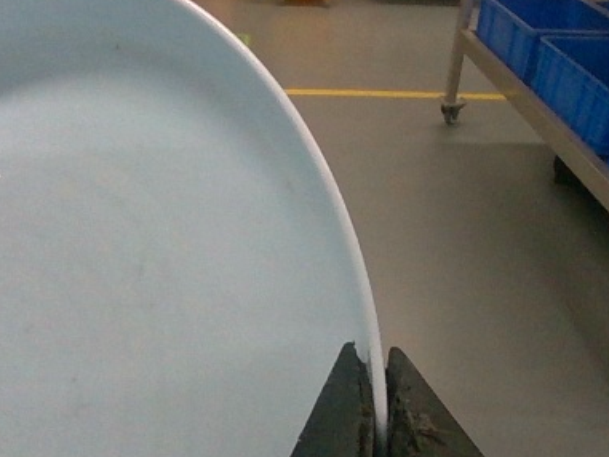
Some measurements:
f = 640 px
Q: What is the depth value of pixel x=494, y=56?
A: 212.3 cm.
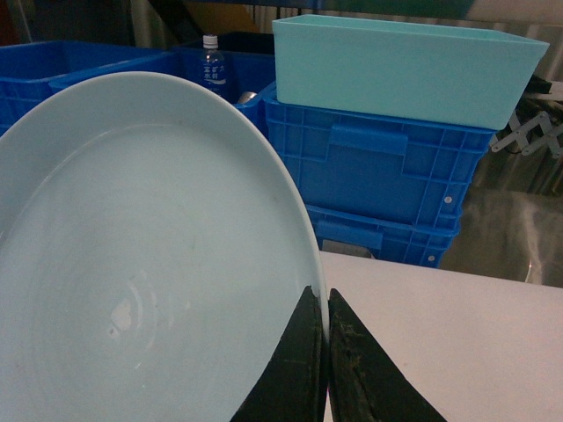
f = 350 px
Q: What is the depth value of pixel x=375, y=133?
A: 47.6 cm.
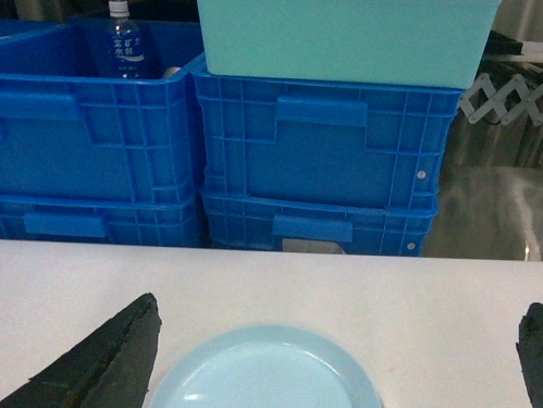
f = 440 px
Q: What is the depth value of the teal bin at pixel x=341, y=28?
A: 45.8 cm.
